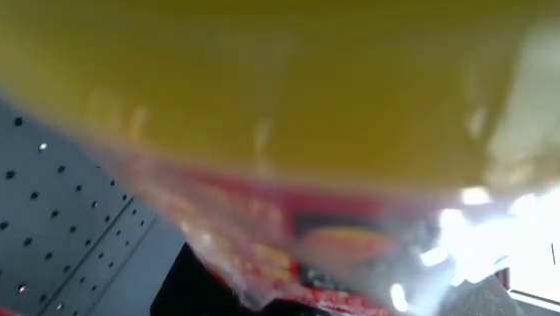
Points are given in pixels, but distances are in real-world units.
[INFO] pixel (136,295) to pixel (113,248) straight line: 5.0 cm
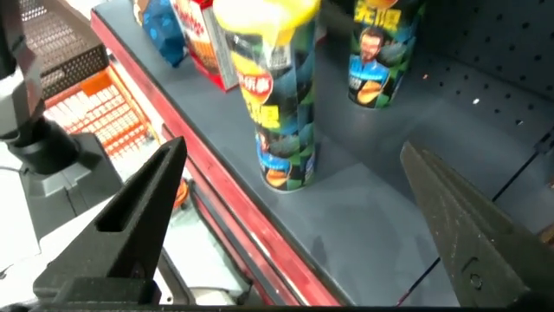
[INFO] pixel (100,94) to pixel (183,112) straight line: 50.2 cm
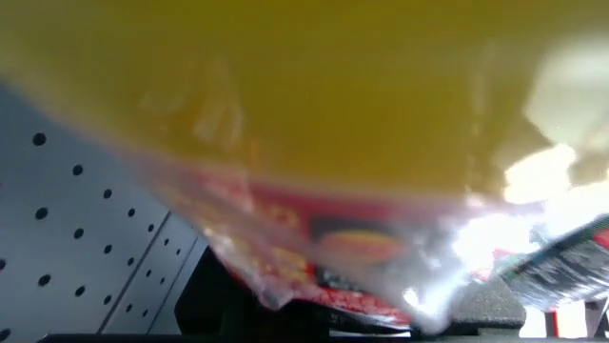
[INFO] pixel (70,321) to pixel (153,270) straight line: 5.9 cm
